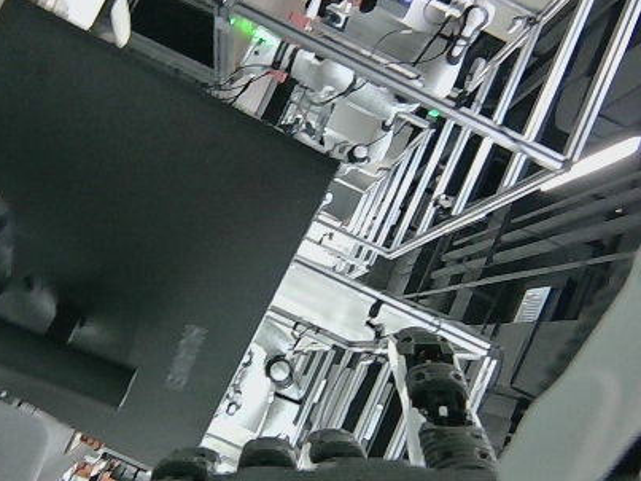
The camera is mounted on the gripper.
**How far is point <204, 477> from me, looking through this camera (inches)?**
Approximately 5.6 inches.

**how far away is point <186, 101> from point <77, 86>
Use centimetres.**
They're about 8.1 centimetres apart.

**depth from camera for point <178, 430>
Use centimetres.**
The camera is 71.3 centimetres from point <178, 430>.

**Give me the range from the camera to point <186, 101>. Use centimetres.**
Estimated at 49.9 centimetres.

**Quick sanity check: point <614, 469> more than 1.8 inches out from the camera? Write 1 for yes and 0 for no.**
1

